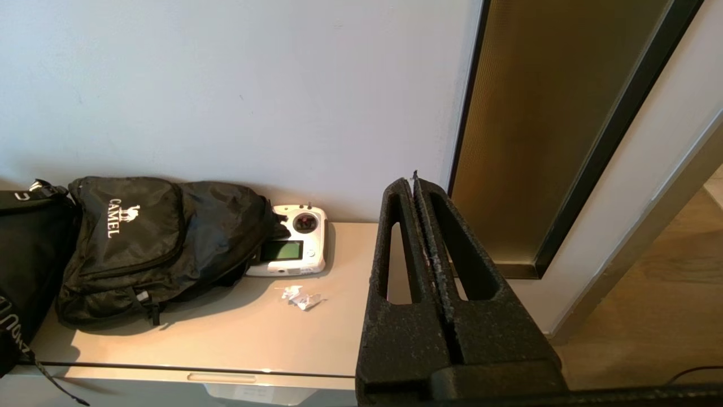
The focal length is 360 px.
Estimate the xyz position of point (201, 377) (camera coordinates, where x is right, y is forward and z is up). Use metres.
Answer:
(-0.279, 0.614, -0.290)

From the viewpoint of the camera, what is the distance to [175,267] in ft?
2.25

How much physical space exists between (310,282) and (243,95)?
0.37 meters

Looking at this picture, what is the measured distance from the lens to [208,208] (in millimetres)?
730

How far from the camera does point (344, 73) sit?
1.916 ft

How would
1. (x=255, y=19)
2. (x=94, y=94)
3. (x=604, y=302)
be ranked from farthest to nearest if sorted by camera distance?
(x=604, y=302) → (x=94, y=94) → (x=255, y=19)

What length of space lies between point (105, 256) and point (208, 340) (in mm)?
240

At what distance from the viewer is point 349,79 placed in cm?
59.2

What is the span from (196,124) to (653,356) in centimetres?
185.0

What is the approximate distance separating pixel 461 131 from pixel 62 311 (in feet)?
2.60

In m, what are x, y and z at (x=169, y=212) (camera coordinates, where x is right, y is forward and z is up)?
(-0.391, 0.720, -0.013)

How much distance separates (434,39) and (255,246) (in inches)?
18.65

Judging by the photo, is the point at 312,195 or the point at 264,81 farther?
the point at 312,195

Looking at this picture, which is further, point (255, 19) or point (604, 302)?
point (604, 302)

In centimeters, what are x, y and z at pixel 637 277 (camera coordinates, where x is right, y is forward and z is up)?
(126.5, 168.9, -32.9)

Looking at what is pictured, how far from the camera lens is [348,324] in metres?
0.67

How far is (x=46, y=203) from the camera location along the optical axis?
0.69 m

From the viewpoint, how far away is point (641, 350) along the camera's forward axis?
1.49 meters

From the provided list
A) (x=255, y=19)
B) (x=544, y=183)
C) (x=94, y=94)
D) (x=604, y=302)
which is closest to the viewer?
(x=255, y=19)

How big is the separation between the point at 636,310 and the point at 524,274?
0.97 meters

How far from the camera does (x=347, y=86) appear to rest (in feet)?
1.97

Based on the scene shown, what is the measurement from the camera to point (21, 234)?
2.070ft

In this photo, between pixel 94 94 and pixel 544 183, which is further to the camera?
pixel 544 183
